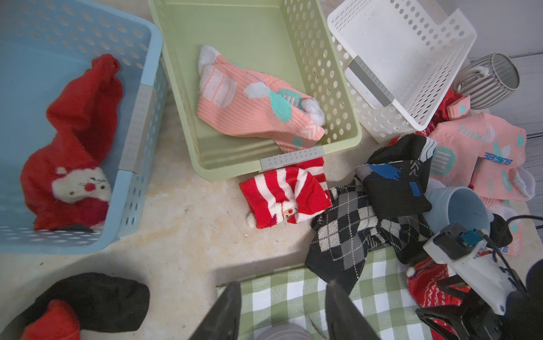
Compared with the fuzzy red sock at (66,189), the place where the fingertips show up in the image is lower.
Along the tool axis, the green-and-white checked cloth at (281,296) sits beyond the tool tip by 96 mm.
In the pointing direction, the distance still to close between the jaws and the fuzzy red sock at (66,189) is 96 mm.
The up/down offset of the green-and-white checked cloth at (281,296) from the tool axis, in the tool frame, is 153 mm down.
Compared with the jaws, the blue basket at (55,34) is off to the left.
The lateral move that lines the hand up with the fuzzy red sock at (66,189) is 202 mm to the left.
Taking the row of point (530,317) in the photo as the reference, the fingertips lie above it.
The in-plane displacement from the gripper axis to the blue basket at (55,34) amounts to 244 mm to the left and 127 mm up.
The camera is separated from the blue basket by 209 mm.
